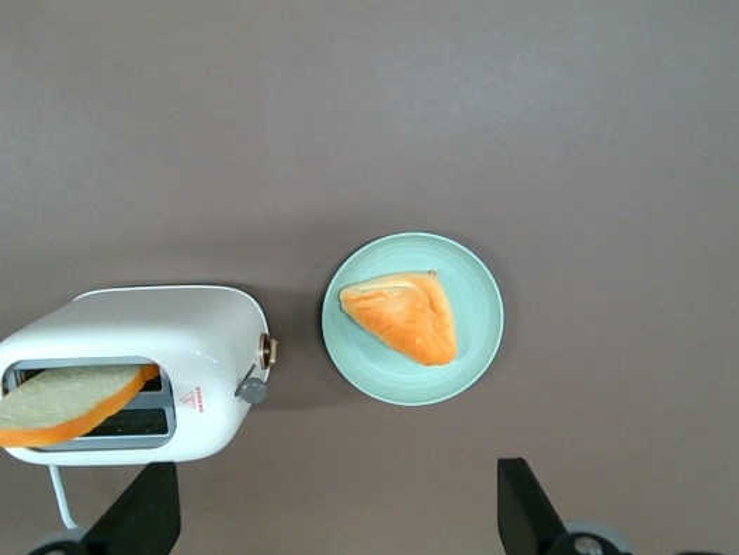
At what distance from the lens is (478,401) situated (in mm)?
648

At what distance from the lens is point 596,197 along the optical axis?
0.591 metres

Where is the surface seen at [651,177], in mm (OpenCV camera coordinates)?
(309, -110, 585)

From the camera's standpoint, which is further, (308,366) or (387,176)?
(308,366)

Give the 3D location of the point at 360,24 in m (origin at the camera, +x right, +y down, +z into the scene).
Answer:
(-0.009, -0.263, 0.557)

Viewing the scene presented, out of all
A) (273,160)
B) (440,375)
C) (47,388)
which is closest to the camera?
(47,388)

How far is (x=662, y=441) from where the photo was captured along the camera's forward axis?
2.152ft

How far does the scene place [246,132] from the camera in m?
0.584

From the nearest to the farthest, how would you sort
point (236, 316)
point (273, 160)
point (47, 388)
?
point (47, 388)
point (236, 316)
point (273, 160)

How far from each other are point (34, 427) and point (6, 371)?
10.5cm

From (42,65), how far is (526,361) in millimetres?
627

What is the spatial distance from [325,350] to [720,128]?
1.642 ft

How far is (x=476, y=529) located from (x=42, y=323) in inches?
21.78

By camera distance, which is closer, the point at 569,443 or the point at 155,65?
the point at 155,65

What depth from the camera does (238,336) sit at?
526 millimetres

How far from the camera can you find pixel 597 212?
0.595 meters

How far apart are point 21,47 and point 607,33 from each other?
617 mm

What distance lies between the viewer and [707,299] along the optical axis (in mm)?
615

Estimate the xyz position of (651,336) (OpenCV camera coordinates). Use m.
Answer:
(0.329, 0.069, 0.626)

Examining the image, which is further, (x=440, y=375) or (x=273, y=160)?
(x=440, y=375)

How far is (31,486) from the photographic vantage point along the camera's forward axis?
68.7 centimetres

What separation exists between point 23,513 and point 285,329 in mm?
426

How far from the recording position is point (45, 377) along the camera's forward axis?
48.7 cm
